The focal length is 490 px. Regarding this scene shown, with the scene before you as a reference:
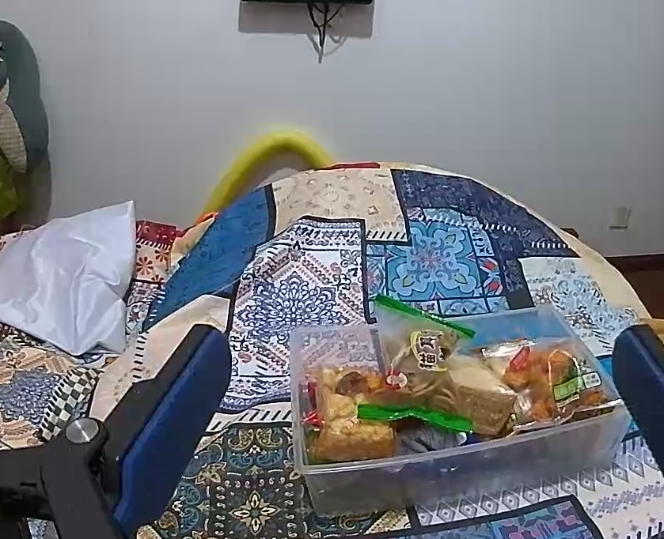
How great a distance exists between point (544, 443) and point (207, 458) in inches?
10.57

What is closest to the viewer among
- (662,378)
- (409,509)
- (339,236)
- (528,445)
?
(662,378)

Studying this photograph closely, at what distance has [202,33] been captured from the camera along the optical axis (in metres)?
1.341

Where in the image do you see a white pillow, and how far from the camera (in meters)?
(58, 275), 0.858 meters

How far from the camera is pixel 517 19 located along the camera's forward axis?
4.253ft

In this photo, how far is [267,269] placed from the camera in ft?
2.080

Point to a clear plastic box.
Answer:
(463,459)

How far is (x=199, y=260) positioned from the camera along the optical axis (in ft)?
2.487

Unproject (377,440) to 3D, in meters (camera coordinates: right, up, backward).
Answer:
(0.026, -0.114, -0.309)

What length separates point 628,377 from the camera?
10.0 cm

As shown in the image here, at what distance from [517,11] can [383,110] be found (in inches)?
21.23

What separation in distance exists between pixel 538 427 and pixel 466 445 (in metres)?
0.054

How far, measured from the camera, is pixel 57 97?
142.3 centimetres

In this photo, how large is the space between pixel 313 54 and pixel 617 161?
115.6 cm

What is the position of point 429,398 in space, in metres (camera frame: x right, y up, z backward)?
(0.064, -0.091, -0.324)

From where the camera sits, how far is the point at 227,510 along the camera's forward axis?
346 millimetres

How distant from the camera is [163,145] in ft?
4.961

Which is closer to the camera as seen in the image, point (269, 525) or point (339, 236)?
point (269, 525)

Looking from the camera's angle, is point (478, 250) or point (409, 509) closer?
point (409, 509)
